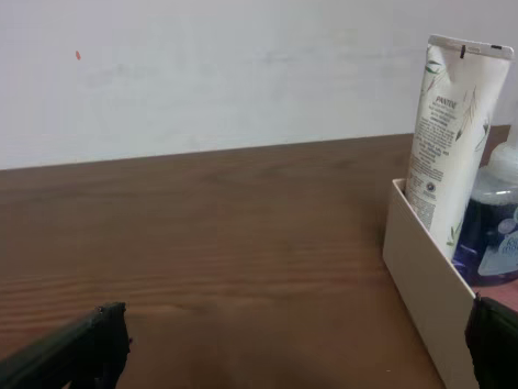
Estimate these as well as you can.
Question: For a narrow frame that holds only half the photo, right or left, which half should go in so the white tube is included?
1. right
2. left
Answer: 1.

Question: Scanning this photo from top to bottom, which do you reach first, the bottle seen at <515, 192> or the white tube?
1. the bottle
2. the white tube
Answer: 2.

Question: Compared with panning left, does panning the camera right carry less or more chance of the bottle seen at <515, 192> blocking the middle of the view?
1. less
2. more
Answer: 2.

